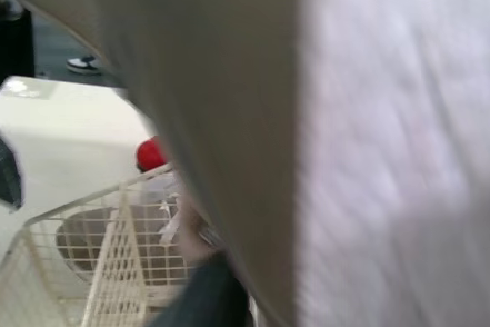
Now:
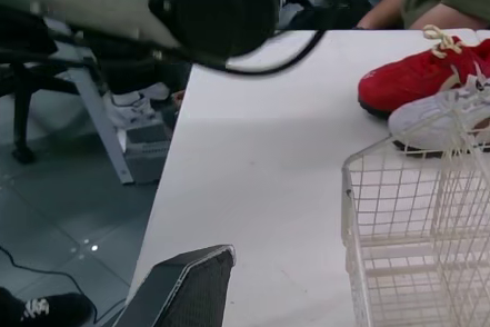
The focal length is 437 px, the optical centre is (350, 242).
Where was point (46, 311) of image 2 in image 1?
out of view
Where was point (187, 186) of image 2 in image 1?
out of view
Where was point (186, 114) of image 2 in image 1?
out of view
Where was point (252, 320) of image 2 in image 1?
out of view
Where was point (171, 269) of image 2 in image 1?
on the gripper
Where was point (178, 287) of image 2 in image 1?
on the gripper
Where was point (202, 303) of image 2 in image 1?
on the gripper
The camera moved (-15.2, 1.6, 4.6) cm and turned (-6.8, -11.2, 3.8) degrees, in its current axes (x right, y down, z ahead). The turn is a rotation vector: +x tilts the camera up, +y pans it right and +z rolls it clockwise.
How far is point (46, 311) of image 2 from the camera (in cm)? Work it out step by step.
Match in image 1: out of view, so can't triangulate
Depth ≈ 108.6 cm
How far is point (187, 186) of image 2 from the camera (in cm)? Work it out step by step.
Match in image 1: out of view, so can't triangulate
Depth ≈ 40.1 cm
